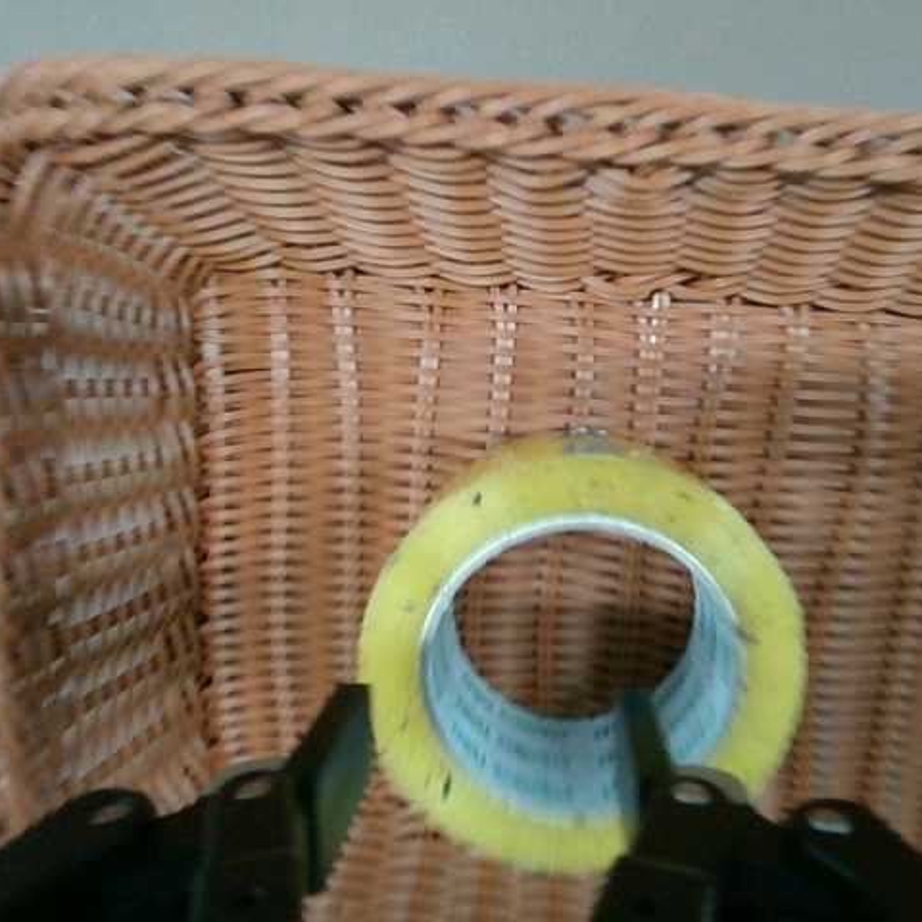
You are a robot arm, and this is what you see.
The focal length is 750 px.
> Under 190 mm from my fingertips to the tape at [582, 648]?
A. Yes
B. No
A.
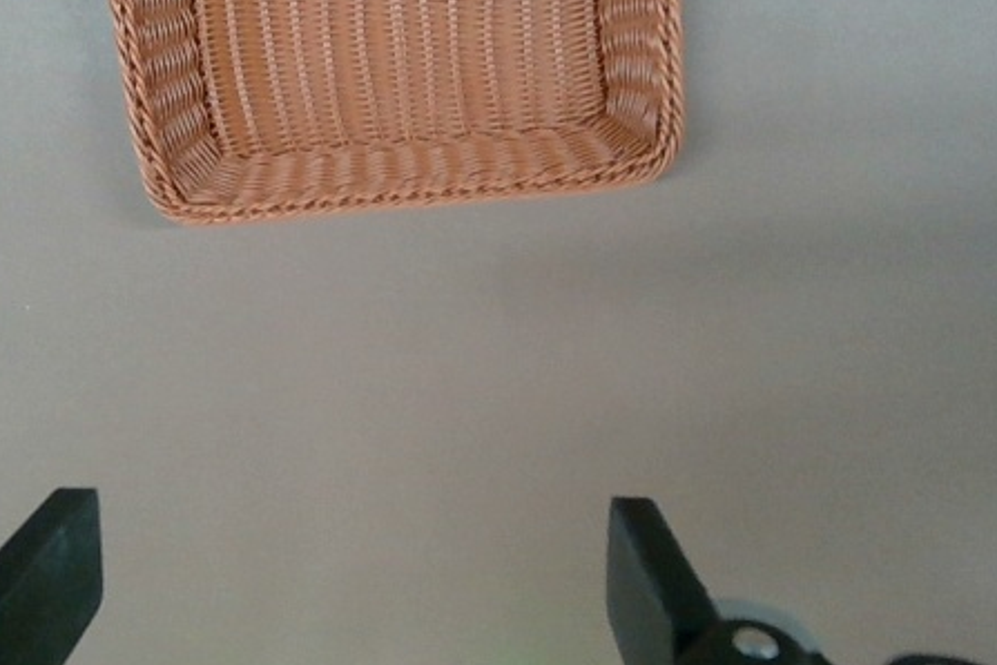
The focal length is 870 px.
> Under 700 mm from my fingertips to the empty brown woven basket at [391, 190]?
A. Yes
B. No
A.
